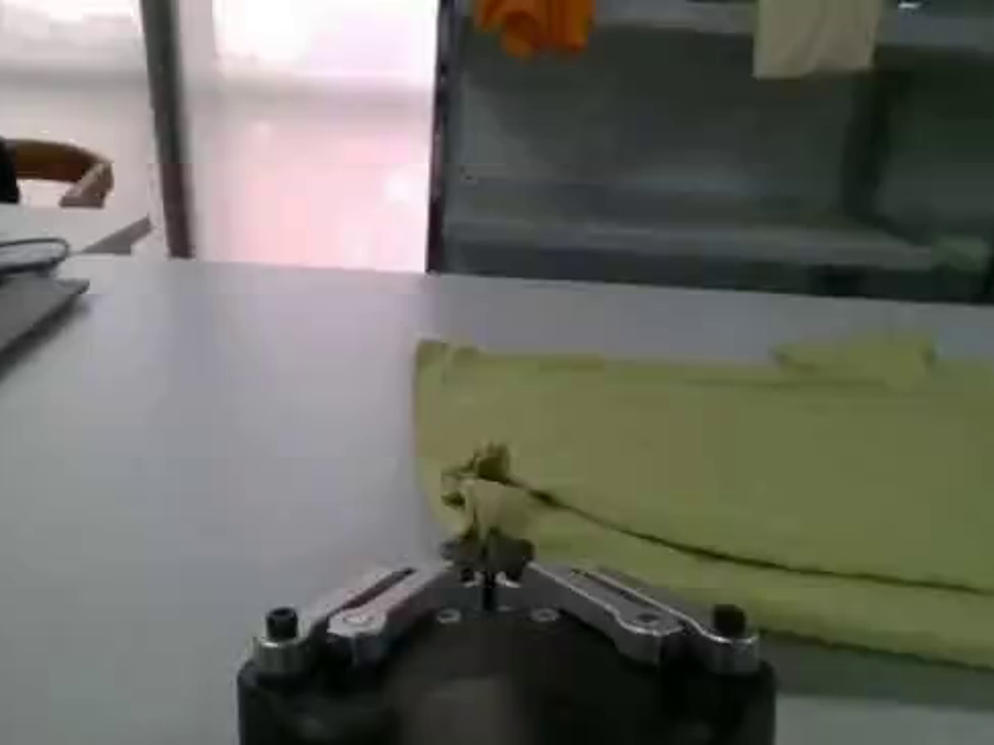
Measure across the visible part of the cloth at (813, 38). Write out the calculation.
Real size: about 19.3 cm
Opposite edges: (756, 38), (876, 38)
Apparent size = 876 - 756 = 120 px
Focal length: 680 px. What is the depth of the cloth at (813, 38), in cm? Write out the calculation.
Depth = focal length * real size / apparent size = 680 * 19.3 / 120 = 109.4 cm
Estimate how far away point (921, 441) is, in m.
0.395
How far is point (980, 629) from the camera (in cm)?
25.6
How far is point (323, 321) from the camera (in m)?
0.540
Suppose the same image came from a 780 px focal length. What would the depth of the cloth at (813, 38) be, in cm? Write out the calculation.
Depth = focal length * real size / apparent size = 780 * 19.3 / 120 = 125.5 cm
